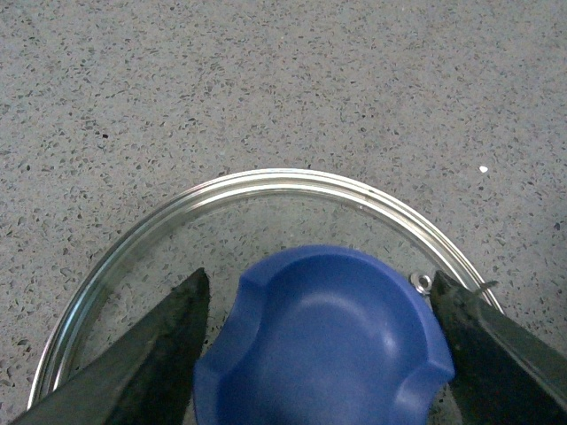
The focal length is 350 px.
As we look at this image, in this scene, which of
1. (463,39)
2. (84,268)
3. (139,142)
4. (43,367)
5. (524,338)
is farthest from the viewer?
(463,39)

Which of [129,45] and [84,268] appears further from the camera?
[129,45]

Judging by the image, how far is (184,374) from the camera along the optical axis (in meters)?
0.082

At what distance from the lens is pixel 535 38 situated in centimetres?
24.5

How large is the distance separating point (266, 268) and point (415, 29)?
0.734ft

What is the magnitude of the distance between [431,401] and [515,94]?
20.9 cm

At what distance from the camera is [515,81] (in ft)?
0.723

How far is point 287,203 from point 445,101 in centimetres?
12.0

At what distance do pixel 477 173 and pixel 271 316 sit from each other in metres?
0.148

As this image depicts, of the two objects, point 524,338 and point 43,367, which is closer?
point 524,338

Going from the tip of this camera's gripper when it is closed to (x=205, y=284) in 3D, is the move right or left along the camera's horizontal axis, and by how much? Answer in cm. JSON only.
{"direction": "left", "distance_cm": 3.1}

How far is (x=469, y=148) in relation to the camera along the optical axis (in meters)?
0.189

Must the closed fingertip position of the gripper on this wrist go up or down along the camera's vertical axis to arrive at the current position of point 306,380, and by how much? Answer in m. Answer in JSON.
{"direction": "down", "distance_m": 0.020}

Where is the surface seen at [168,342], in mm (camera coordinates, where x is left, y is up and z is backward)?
(23, -25, -71)

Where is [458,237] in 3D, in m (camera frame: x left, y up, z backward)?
(-0.080, -0.009, -0.161)

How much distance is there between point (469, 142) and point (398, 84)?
2.07 inches

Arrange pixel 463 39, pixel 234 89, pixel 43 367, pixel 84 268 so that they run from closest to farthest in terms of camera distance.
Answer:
pixel 43 367 < pixel 84 268 < pixel 234 89 < pixel 463 39

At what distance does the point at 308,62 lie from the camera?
0.676 feet

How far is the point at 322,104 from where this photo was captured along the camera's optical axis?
19.1 centimetres

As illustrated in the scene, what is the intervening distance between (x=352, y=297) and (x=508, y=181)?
0.140 m

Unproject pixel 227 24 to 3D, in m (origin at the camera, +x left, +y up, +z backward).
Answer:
(0.034, 0.118, -0.214)

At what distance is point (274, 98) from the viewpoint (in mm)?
189

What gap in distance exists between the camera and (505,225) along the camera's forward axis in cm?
16.8

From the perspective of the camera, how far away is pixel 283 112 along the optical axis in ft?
0.607

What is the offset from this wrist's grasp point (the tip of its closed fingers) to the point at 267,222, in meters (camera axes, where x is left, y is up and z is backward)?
(0.017, 0.017, -0.051)

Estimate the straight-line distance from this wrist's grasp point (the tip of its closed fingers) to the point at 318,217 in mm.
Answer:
59

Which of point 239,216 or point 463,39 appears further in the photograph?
point 463,39
